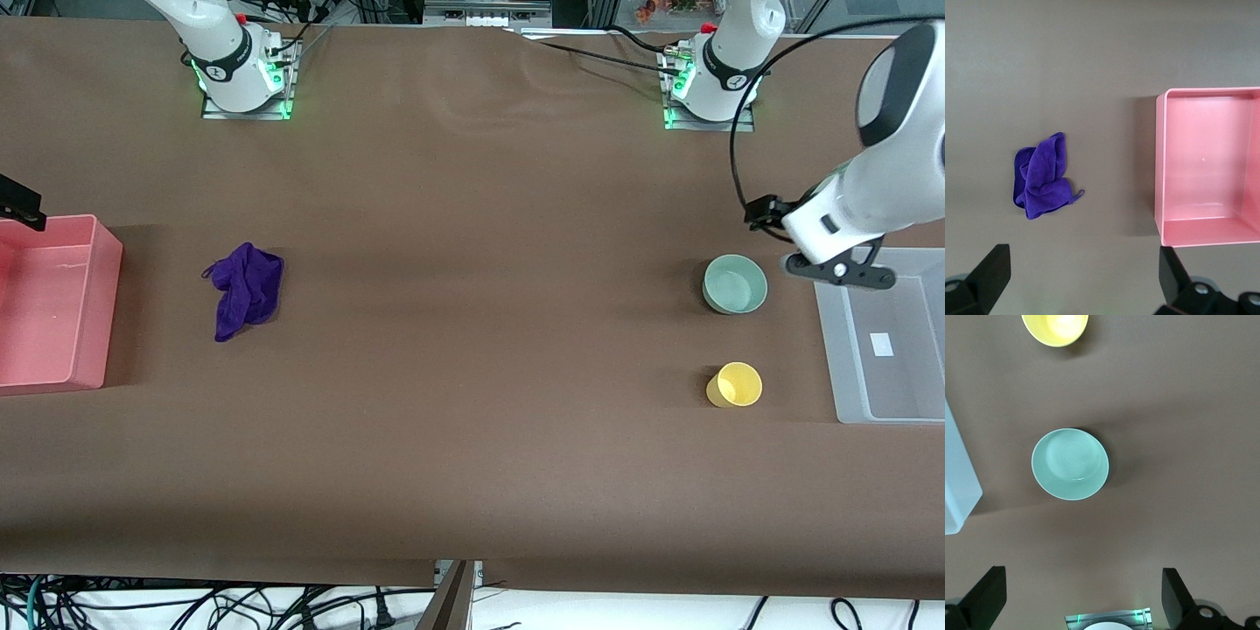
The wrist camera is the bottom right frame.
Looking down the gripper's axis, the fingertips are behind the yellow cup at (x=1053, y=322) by 23 cm.
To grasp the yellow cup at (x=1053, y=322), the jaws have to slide left.
